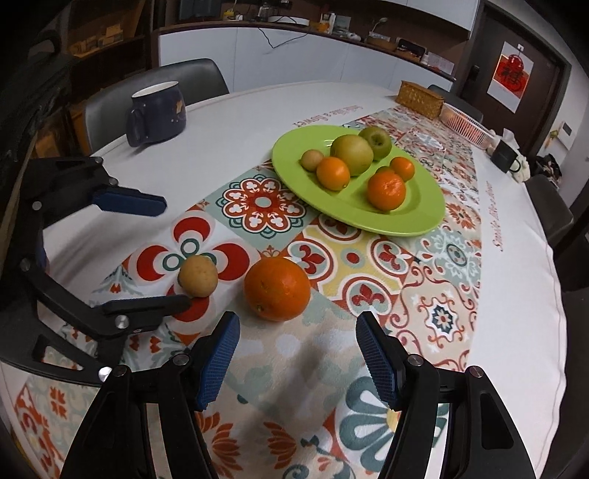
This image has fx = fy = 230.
<question>If the dark blue mug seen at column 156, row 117 were slid to the large orange seen at column 277, row 288, which way would it move in the image, down or up?</question>
<answer>down</answer>
<question>The large orange seen at column 277, row 288 is the target. Which way does the green plate seen at column 420, row 213 have to move in the image to reach it, right or left?</question>
<answer>left</answer>
<question>Would the large orange seen at column 277, row 288 be narrow enough for fingers opened to 0.07 metres? (Y/N)</question>
<answer>Y</answer>
<question>For the dark blue mug to end up at the green plate seen at column 420, row 213, does it shift right or left?</question>
<answer>right</answer>
<question>If someone slid the green plate seen at column 420, row 213 over to the dark blue mug, would it travel up or down in the frame?</question>
<answer>up</answer>
<question>Would a robot that picked up the green plate seen at column 420, row 213 and carried it to the large orange seen at column 277, row 288 need to move it farther from the camera or closer to the camera?</question>
<answer>closer</answer>
<question>in terms of distance from the camera, is the large orange seen at column 277, row 288 farther or closer than the dark blue mug?</question>
<answer>closer</answer>
